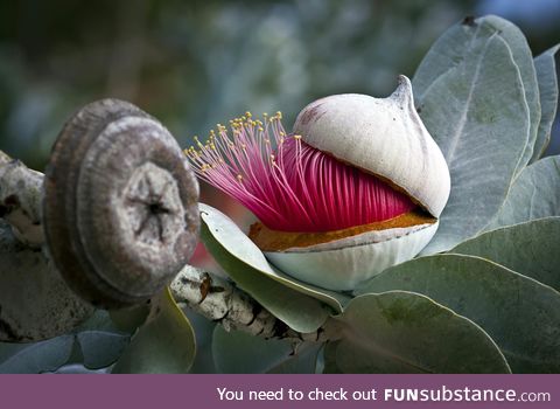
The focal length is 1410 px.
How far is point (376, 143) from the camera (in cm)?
38.5
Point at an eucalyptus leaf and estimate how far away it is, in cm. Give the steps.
Pixel: (474, 124)
Edge pixels: (469, 236), (476, 21)
Size in pixels = √((476 - 469)² + (236 - 21)²) = 215 px
Physical size ≈ 6.6 cm
Distance from the camera = focal length · physical size / size in pixels = 1410 · 6.6 / 215 = 43.3 cm
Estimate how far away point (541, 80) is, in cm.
45.7
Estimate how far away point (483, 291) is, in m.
0.39
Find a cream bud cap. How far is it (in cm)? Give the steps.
Pixel: (380, 141)
Edge pixels: (313, 102), (449, 181)
Size in pixels = √((449 - 313)² + (181 - 102)²) = 157 px
Physical size ≈ 4.4 cm
Distance from the camera = focal length · physical size / size in pixels = 1410 · 4.4 / 157 = 39.5 cm
